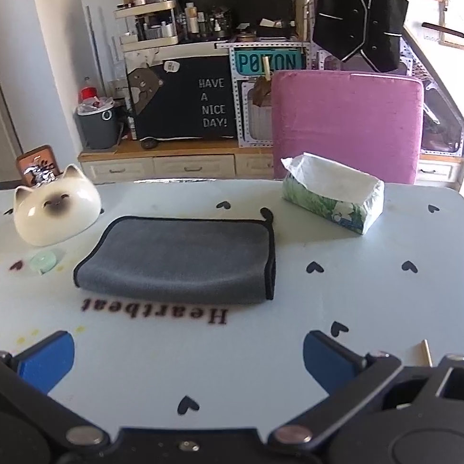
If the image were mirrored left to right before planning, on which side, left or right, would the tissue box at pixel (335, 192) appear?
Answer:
left
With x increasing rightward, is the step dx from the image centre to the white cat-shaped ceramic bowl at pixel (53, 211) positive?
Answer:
no
